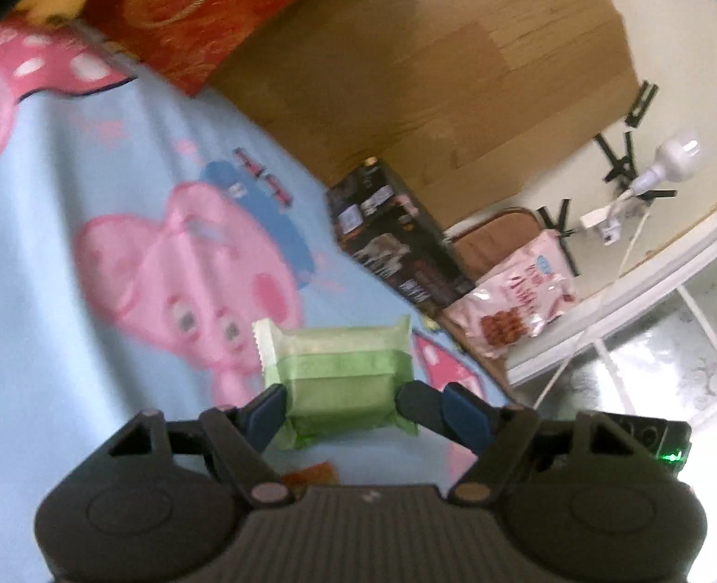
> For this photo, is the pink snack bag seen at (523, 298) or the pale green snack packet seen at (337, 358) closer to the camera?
the pale green snack packet
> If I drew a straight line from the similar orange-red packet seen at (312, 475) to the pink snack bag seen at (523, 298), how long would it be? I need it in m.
0.474 meters
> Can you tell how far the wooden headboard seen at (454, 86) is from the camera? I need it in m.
0.375 meters
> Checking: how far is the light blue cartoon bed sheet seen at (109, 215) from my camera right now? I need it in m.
0.142 meters
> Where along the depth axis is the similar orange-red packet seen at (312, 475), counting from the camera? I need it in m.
0.164 meters
